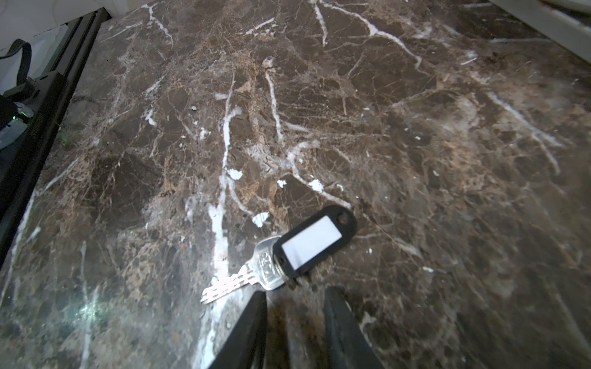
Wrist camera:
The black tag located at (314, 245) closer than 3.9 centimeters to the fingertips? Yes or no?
yes

